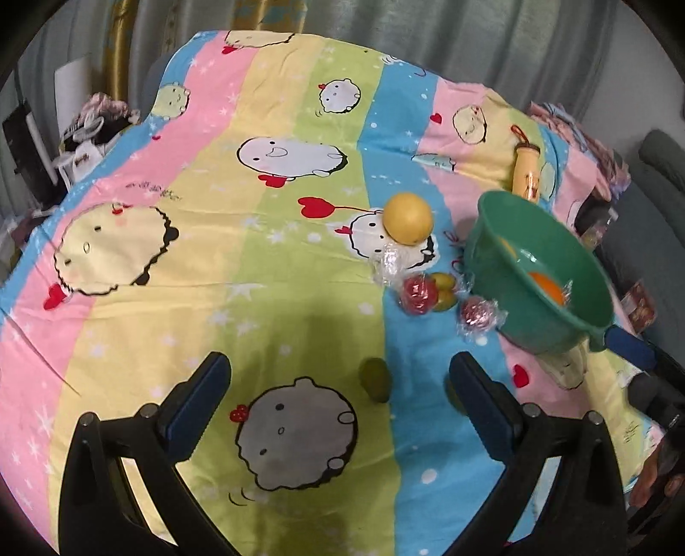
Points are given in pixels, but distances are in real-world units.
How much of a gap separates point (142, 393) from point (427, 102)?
0.603m

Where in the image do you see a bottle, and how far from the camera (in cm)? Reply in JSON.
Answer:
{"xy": [527, 173], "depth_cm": 43.7}

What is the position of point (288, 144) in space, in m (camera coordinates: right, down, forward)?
(-0.089, -0.219, 0.384)

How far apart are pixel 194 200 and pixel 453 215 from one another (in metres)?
0.329

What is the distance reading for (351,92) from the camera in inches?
15.94

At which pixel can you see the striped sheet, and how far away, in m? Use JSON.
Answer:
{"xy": [282, 299], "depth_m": 0.195}

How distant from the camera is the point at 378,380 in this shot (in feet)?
0.533

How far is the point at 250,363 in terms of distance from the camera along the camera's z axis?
6.23 inches

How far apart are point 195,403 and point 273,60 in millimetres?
537

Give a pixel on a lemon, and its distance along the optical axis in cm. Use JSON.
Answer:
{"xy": [408, 218], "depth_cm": 25.1}

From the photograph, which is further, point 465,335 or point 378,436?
point 465,335

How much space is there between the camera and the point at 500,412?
64 mm

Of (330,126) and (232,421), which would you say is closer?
(232,421)

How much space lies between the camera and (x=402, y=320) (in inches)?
8.14

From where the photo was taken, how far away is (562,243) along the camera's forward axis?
26.7 cm

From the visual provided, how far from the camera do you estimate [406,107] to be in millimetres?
423

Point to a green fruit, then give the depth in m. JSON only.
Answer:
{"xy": [375, 379], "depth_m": 0.162}

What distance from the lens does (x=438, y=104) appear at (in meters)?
0.426

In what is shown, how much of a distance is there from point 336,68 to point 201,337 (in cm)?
49.4

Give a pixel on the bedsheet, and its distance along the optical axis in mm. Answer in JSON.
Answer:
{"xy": [278, 325], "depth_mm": 181}

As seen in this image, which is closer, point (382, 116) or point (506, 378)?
point (506, 378)

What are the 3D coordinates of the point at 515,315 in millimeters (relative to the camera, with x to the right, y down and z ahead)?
(150, 32, 190)
